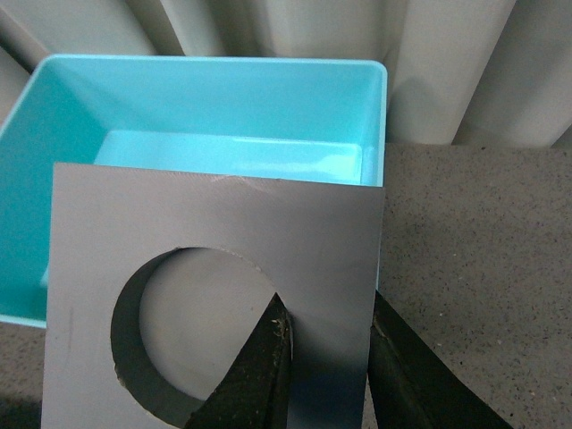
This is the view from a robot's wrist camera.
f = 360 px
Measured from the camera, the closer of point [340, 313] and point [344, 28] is point [340, 313].
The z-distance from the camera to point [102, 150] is 40.8cm.
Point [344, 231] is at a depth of 8.3cm.
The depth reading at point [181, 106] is 36.4cm.
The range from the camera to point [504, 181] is 33.9cm.
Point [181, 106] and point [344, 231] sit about 32.8cm from each other.
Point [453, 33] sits 25.9cm from the camera.
